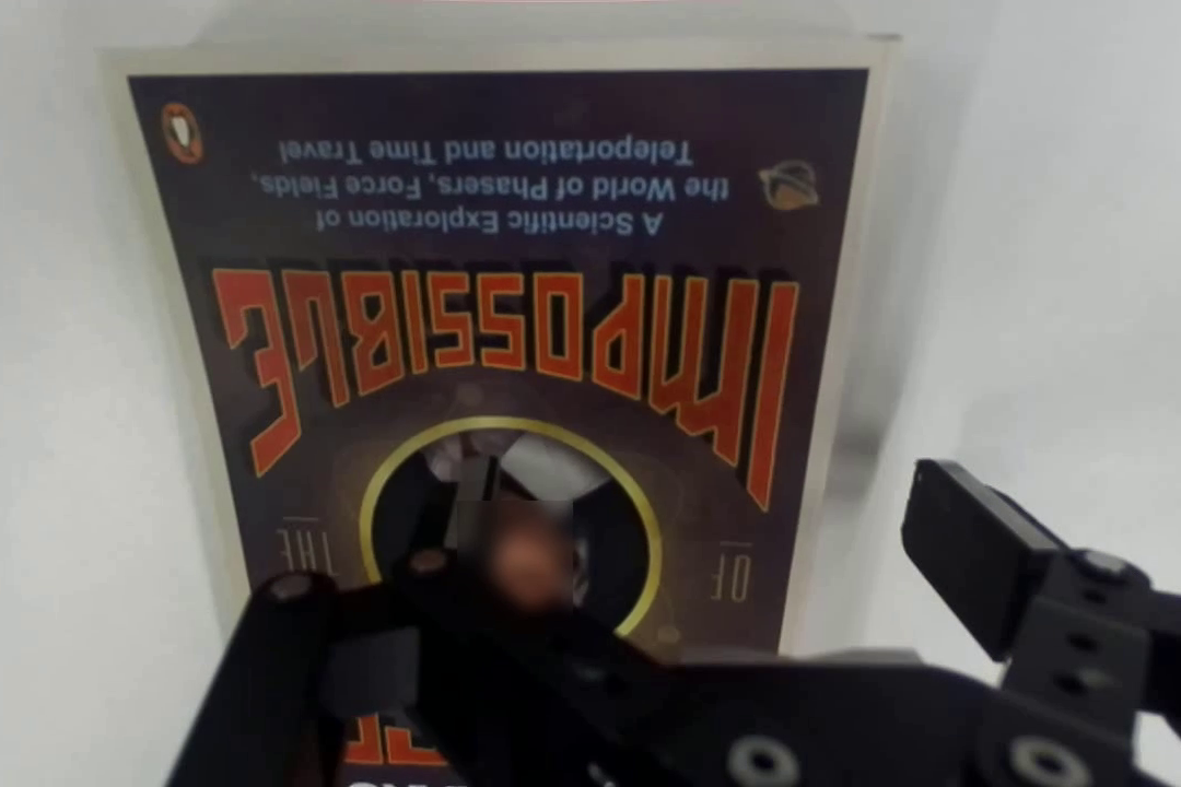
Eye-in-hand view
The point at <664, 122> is 0.0 centimetres above the table.
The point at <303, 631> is 6.9 centimetres above the table.
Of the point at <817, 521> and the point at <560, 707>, the point at <560, 707> is higher.
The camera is 14.1 centimetres above the table.
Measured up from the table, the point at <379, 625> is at 6.1 centimetres.
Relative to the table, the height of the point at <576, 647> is 7.2 centimetres.
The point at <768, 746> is 8.9 centimetres above the table.
